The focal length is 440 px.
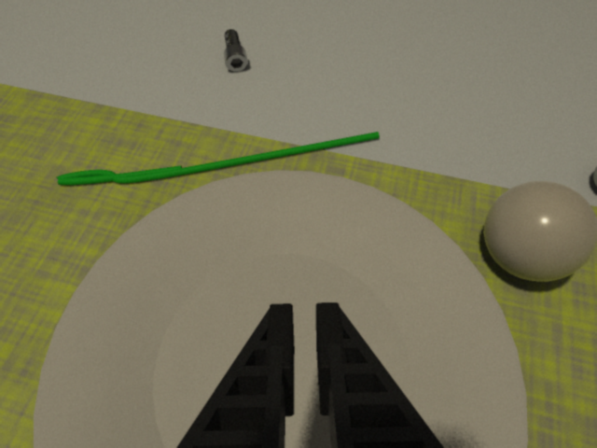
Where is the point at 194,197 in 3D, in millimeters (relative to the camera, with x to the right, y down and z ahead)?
(-65, -17, 272)

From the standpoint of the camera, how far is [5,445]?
0.221m

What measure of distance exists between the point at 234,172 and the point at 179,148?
4.7cm

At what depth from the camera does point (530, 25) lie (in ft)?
1.272

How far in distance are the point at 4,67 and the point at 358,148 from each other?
30.5 centimetres

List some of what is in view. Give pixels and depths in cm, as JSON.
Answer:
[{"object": "ball", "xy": [541, 231], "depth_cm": 22.3}, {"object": "plate", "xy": [254, 258], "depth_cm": 26.9}, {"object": "bolt", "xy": [234, 52], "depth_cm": 34.5}]

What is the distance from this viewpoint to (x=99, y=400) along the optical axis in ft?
0.722

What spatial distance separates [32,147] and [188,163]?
119mm

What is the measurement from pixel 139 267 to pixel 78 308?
0.038 metres

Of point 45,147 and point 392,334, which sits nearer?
point 392,334

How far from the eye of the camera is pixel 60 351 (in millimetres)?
225

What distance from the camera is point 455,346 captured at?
0.232m

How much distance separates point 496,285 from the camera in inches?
10.34

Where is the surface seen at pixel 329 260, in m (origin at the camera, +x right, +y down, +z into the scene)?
(0.019, 0.022, 0.267)

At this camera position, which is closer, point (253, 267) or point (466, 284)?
point (466, 284)

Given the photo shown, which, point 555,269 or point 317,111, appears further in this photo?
point 317,111

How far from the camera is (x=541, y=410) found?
227mm

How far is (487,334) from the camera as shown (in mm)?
228
